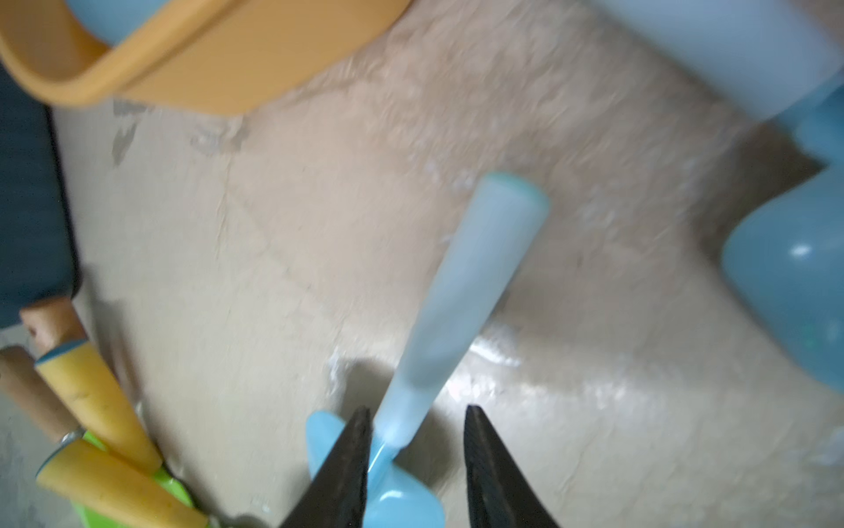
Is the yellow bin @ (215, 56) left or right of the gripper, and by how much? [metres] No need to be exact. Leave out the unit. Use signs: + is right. -0.07
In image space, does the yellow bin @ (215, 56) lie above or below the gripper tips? above
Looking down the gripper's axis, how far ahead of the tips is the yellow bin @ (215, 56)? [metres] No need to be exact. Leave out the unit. 0.05
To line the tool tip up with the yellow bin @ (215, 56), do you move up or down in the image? up
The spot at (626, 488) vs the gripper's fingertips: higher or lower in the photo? lower
